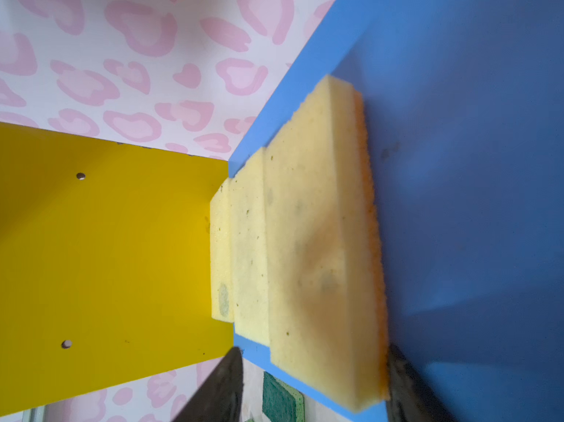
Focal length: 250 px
- What's the length of the vector from the blue board at (x=515, y=95) to the green sponge at (x=283, y=400) in millimeters? A rough figure will do. Leave out the unit.
= 481
- Depth estimate for the green sponge at (x=283, y=400), please. Measure in millimeters. A rough figure will do. Leave out the unit.
= 414
- Camera distance of the pale yellow sponge at (x=325, y=263) in millimeters? A rough figure will do. Leave out the unit.
= 95
- Give me a length estimate for the pale yellow sponge at (x=325, y=263). Measure in millimeters. A rough figure will do. Leave out the unit.
= 117
- Please tell me the depth of the blue board as seen from the camera. Measure in millimeters. A rough figure will do. Leave out the unit.
= 67
